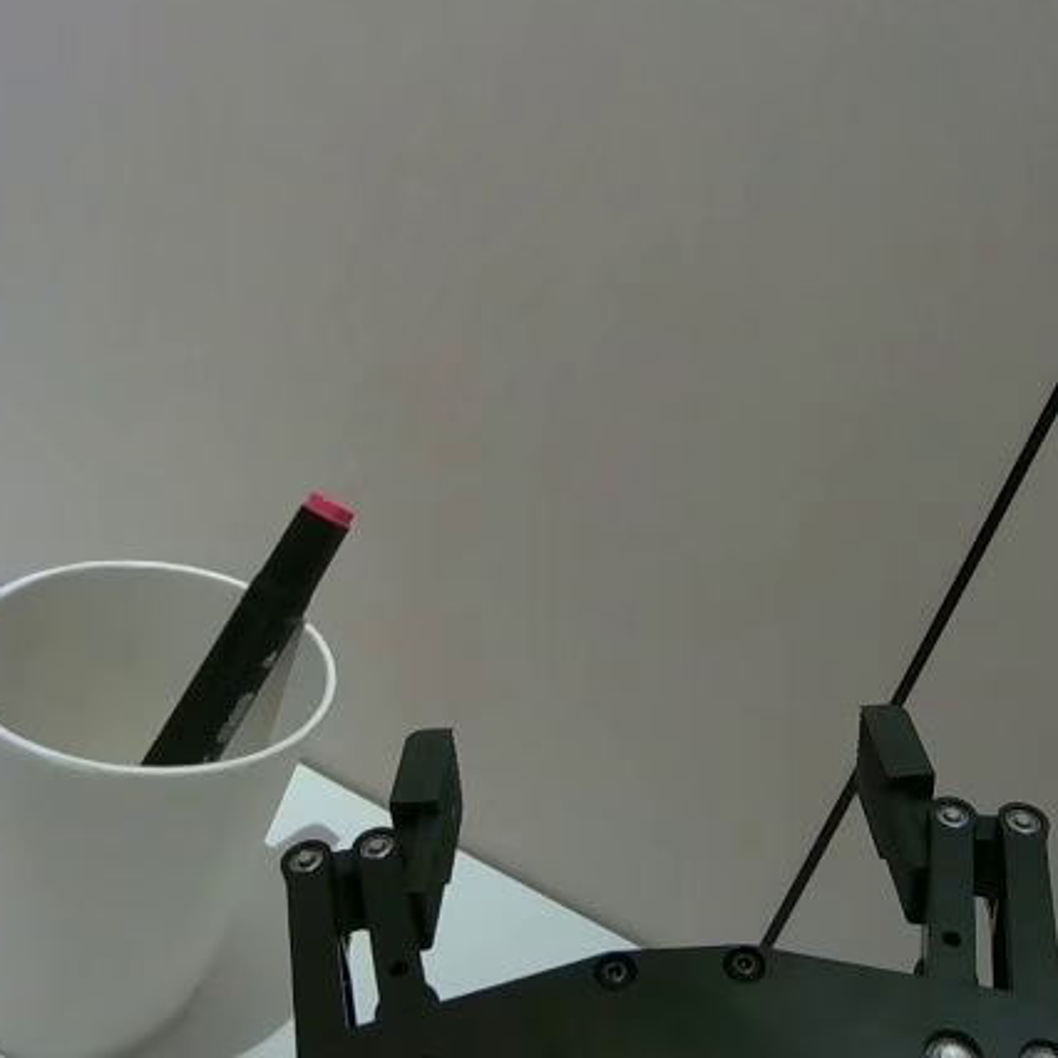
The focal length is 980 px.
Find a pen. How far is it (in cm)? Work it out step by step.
Pixel: (257, 649)
Edge pixels: (227, 624), (282, 657)
Apparent size = √((282 - 227)² + (657 - 624)²) = 64 px
True size ≈ 1.7 cm
Distance = focal length × true size / apparent size = 980 × 1.7 / 64 = 26.0 cm
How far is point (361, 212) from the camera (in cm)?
32.3
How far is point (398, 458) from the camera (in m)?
0.34
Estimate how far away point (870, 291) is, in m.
0.28
